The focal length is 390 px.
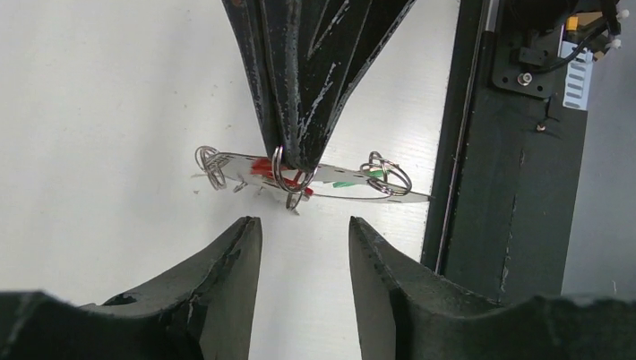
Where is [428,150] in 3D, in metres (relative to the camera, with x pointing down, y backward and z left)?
(-0.030, -0.407, -0.114)

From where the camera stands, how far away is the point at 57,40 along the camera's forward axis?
0.373 meters

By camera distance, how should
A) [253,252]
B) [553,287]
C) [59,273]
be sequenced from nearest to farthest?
[253,252], [59,273], [553,287]

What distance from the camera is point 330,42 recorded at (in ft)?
0.392

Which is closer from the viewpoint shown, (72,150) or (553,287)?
(72,150)

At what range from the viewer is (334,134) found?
1.304 feet

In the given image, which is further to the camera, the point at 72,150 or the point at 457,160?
the point at 457,160

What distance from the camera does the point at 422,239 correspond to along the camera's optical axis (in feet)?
1.318

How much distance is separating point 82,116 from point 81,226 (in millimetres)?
106

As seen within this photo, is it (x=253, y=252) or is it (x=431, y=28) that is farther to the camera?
(x=431, y=28)

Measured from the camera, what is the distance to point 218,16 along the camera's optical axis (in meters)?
0.391

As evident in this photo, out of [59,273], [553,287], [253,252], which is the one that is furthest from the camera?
[553,287]

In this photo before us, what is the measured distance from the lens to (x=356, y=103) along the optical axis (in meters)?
0.402

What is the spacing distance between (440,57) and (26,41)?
41.8 centimetres

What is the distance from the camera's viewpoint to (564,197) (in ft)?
1.386

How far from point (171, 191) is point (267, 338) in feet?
0.564

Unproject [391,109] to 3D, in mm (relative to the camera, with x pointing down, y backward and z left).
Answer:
(-73, -406, -75)

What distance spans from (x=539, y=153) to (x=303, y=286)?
28.8 cm

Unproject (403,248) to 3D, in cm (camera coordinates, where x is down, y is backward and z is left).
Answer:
(7.0, -39.9, -8.7)

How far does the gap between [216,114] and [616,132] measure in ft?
1.432

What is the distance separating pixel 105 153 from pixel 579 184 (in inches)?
19.49

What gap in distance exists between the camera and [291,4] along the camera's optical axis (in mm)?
100

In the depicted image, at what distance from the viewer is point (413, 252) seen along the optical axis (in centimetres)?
40.0
